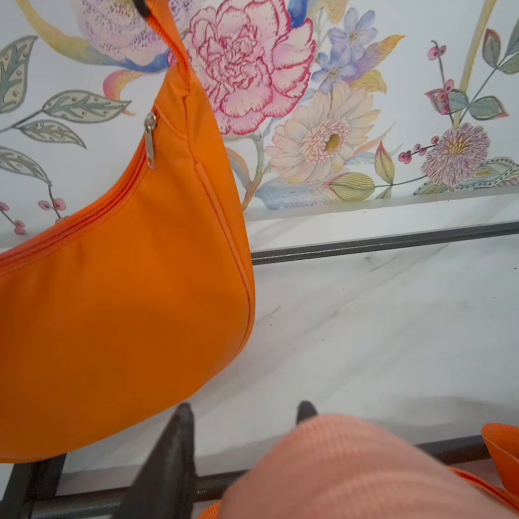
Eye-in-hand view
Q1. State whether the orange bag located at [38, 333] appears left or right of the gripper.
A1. left

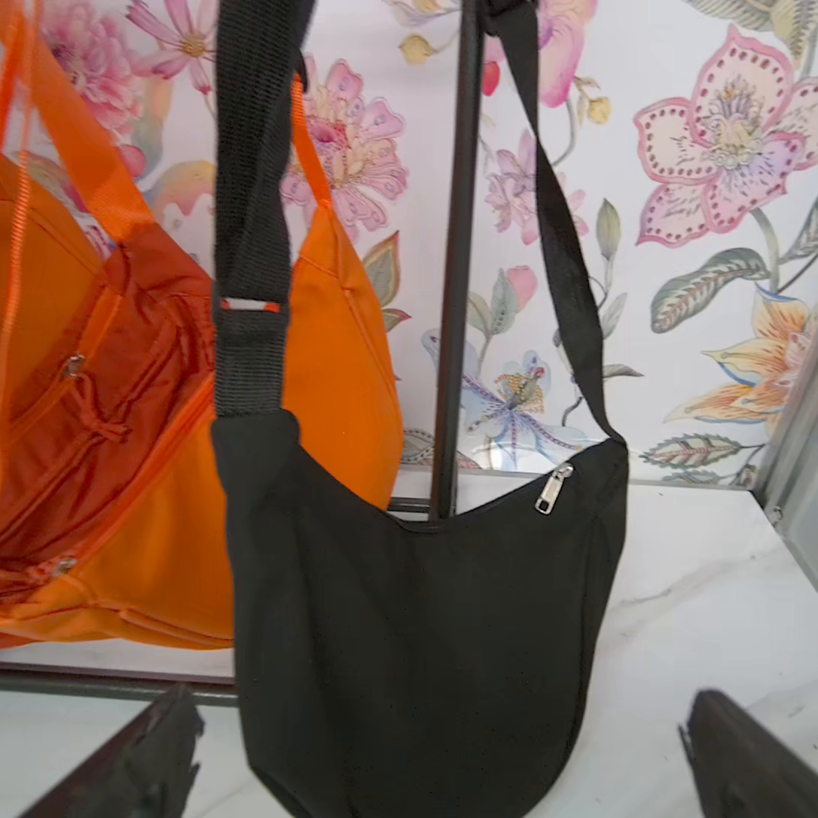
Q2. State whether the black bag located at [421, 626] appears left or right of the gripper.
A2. left

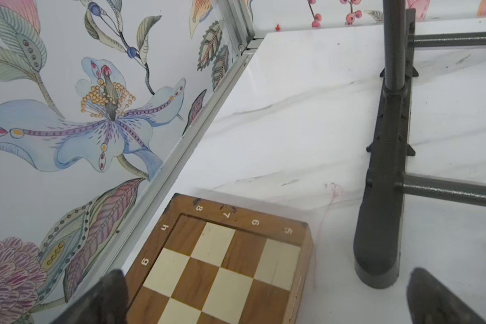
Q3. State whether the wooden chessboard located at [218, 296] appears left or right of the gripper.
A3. left

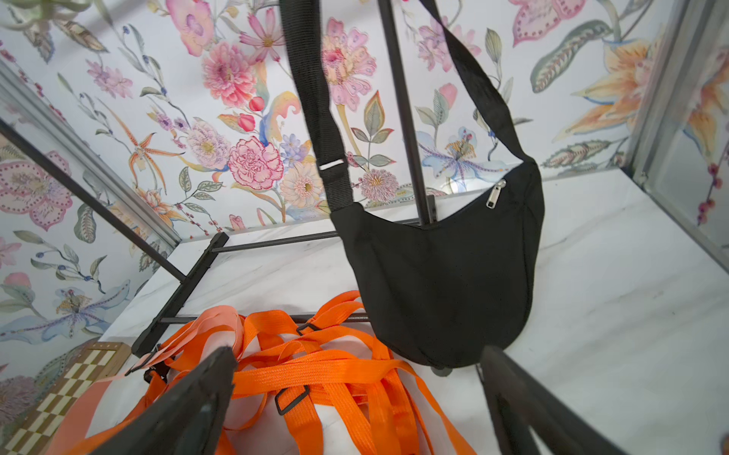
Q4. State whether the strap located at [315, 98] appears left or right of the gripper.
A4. left

